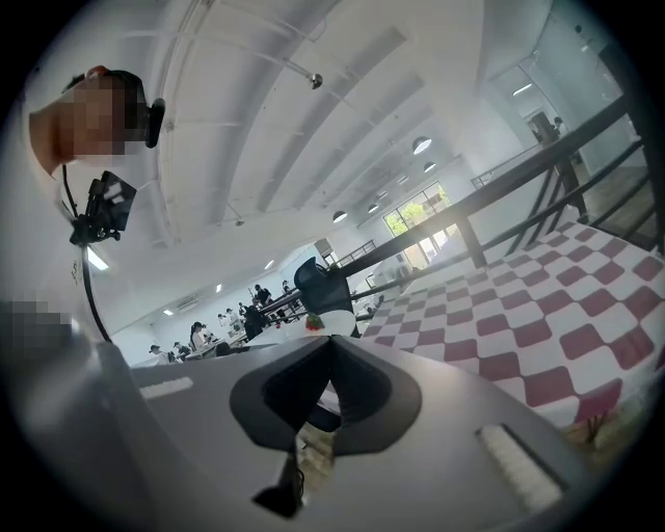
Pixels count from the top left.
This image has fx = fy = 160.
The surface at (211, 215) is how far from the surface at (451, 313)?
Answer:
Roughly 5.1 metres.
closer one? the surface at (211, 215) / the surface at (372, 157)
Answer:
The surface at (211, 215) is the nearer one.
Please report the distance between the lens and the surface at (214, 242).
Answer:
It's roughly 3.8 metres from the lens.
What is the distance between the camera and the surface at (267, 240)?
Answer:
I'd estimate 4.8 metres.
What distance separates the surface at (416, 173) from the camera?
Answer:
That's 5.5 metres.
